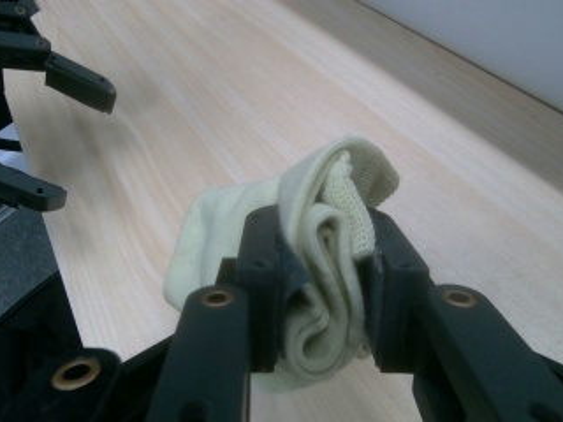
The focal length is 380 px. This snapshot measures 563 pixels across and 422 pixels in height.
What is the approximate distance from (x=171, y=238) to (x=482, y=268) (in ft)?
0.490

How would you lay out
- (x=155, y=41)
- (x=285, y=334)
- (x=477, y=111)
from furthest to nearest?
(x=155, y=41)
(x=477, y=111)
(x=285, y=334)

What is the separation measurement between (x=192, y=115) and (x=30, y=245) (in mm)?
1131

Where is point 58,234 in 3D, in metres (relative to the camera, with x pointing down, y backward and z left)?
(0.015, -0.232, 0.136)

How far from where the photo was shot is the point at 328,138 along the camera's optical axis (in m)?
0.205

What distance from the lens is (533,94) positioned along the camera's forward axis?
175 mm

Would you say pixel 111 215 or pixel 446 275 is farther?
pixel 111 215

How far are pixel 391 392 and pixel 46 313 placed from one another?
0.307 m

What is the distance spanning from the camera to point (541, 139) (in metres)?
0.170

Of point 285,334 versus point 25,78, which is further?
point 25,78

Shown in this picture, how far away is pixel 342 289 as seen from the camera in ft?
0.279

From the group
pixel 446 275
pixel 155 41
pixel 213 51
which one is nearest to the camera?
pixel 446 275

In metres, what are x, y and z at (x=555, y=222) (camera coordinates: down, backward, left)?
(0.005, -0.153, -0.109)

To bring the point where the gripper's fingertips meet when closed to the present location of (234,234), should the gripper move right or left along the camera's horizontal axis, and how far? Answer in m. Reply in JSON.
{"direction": "left", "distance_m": 0.021}

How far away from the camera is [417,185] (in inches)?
6.98

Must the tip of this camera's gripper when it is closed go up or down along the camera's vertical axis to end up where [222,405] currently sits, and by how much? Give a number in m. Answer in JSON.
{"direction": "down", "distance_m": 0.017}

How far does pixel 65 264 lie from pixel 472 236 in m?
0.213

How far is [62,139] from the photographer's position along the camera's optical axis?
0.902 ft

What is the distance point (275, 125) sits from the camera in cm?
22.1

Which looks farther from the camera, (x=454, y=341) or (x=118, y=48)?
(x=118, y=48)

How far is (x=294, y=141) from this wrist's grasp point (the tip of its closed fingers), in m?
0.108

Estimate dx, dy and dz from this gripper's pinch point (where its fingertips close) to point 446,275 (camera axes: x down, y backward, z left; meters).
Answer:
(0.020, -0.043, -0.059)

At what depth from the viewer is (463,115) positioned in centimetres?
18.7

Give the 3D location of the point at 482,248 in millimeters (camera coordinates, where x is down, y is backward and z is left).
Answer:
(15, -156, -82)

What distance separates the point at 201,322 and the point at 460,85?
0.189 m

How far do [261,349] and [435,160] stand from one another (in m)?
0.141

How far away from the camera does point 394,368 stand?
0.076 metres
